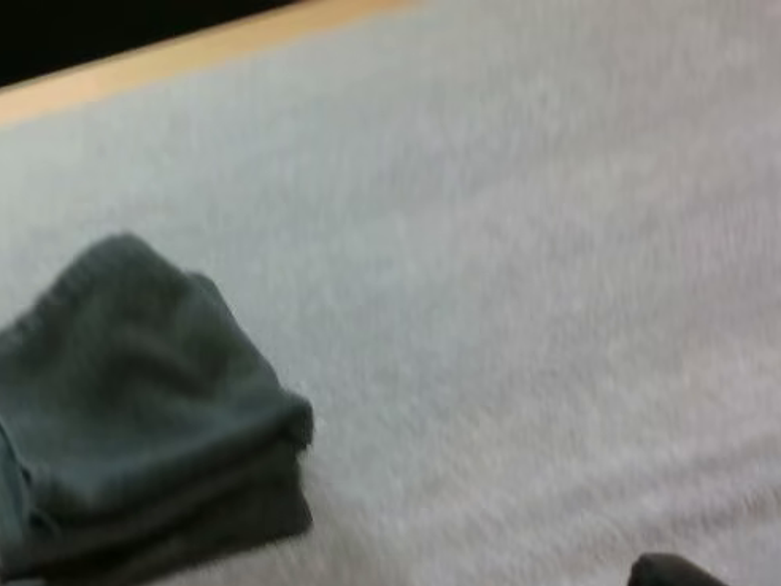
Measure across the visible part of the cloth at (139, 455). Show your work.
Physical size ≈ 15.9 cm
Edges: (63, 275), (186, 564)
Apparent size = √((186 - 63)² + (564 - 275)²) = 314 px
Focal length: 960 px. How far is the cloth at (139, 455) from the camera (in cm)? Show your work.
Distance from the camera = focal length × physical size / apparent size = 960 × 15.9 / 314 = 48.6 cm
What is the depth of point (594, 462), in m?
0.47
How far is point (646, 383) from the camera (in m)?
0.50
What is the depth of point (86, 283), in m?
0.48
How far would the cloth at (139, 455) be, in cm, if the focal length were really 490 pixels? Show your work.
Distance from the camera = focal length × physical size / apparent size = 490 × 15.9 / 314 = 24.8 cm
